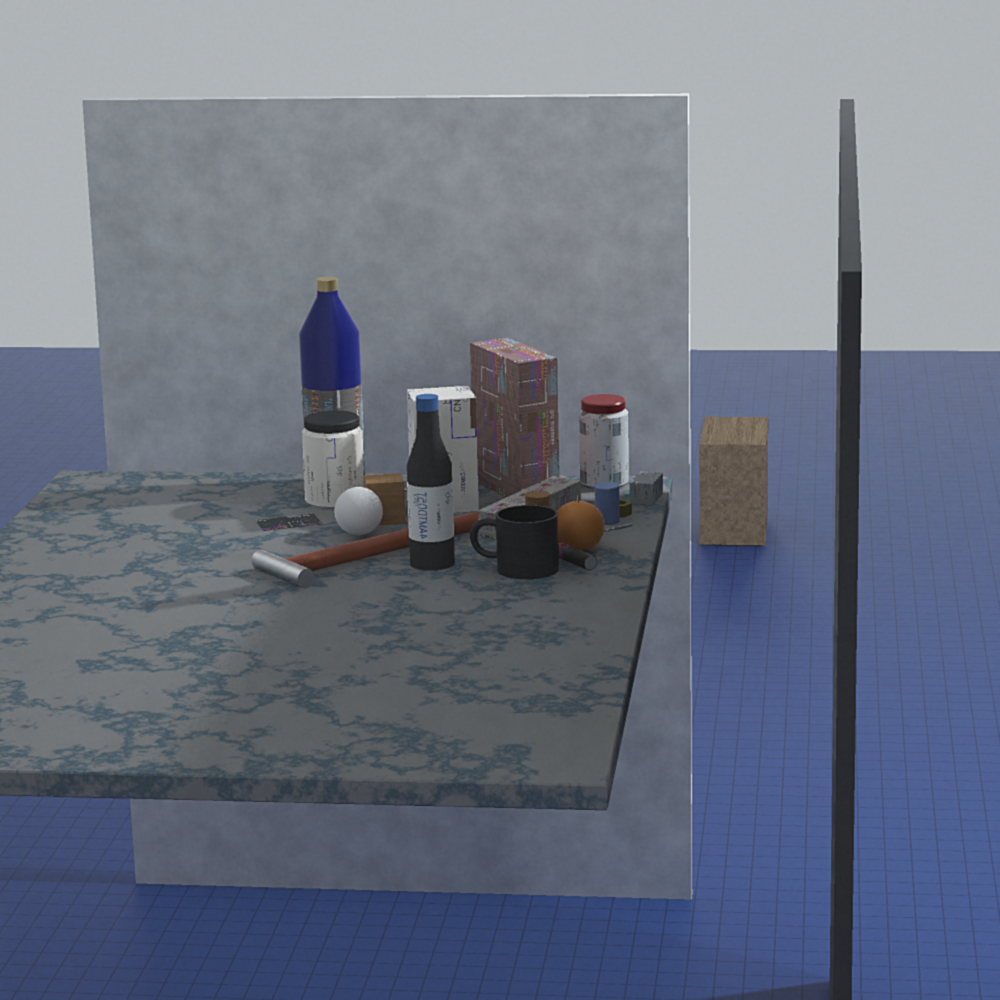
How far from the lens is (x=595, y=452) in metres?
3.870

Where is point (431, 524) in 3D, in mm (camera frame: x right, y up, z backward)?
(-90, -32, -3525)

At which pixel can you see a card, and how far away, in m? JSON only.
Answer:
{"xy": [288, 522], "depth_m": 3.769}

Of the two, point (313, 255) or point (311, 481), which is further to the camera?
point (313, 255)

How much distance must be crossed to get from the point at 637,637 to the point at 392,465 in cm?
111.5

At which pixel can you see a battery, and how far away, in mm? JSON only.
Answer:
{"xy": [577, 557], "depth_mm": 3532}

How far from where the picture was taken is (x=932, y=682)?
5.420 m

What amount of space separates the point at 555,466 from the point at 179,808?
1093 mm

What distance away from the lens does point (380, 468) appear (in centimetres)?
431.2

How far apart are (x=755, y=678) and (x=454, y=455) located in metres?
1.846

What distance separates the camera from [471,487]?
3788 mm

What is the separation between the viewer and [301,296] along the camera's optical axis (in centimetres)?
424.6

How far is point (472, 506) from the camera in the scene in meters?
3.796

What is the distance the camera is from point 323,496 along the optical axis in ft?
12.526

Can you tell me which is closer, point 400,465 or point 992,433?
point 400,465

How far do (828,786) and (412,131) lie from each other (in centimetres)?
153.0

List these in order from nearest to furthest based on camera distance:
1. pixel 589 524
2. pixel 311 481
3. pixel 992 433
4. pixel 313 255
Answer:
pixel 589 524 < pixel 311 481 < pixel 313 255 < pixel 992 433

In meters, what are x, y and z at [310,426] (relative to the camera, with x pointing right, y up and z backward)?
(-0.270, 0.105, -3.802)

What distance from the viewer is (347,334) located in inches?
151.61
